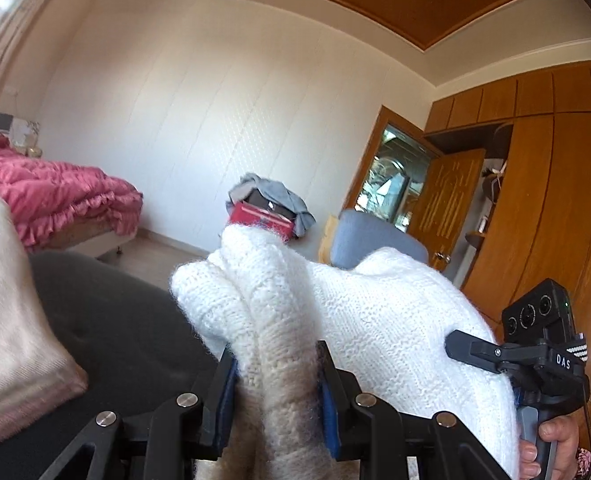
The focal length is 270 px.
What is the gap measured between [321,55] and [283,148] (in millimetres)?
1146

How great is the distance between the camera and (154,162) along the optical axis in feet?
7.607

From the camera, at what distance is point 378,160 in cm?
289.7

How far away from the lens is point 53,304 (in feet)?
0.883

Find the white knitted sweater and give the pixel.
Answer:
(370,320)

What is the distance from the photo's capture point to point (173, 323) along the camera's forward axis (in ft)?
1.263

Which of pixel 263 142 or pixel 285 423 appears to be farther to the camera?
pixel 263 142

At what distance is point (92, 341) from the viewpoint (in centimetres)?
25.6

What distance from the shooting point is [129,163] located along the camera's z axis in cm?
227.0

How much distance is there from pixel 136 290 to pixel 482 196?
2.558 meters

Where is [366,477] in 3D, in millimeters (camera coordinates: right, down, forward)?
(19, 57, 46)

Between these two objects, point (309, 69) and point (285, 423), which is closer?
point (285, 423)

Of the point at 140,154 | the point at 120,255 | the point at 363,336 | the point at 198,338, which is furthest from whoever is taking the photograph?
the point at 140,154

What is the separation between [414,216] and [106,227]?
2918 millimetres

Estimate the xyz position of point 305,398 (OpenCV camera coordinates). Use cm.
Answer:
(0.5, 5.7, 8.8)

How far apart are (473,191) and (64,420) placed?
8.846ft

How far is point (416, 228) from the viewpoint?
2780mm

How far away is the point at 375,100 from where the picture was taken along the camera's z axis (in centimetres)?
253.8
